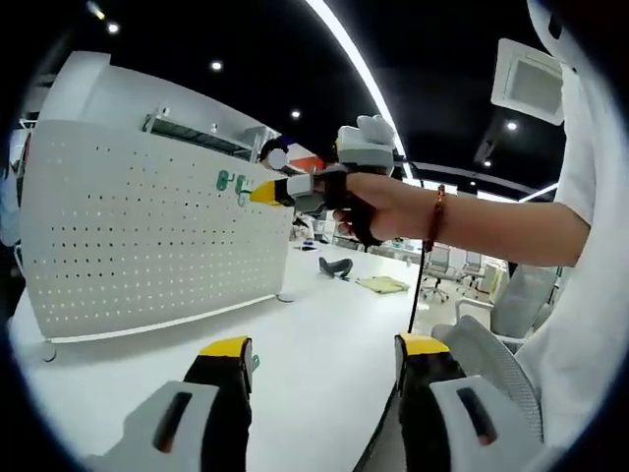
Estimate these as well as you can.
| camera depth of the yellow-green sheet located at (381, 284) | 948 mm. |
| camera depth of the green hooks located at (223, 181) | 402 mm. |
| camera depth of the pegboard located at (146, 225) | 274 mm. |
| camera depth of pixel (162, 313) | 318 mm. |
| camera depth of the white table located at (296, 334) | 441 mm. |
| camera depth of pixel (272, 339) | 402 mm. |
